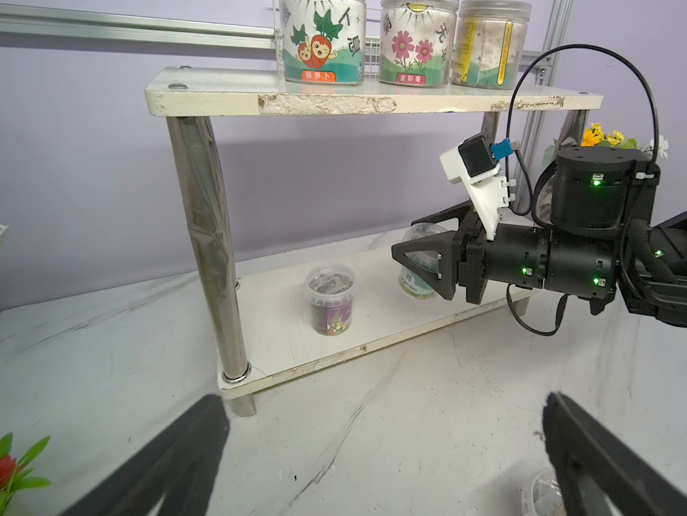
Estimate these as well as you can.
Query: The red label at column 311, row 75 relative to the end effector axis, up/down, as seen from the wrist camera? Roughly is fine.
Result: Up by 71 millimetres.
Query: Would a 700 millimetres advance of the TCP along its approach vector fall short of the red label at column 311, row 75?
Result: No.
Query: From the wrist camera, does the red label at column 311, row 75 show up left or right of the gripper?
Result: Left.
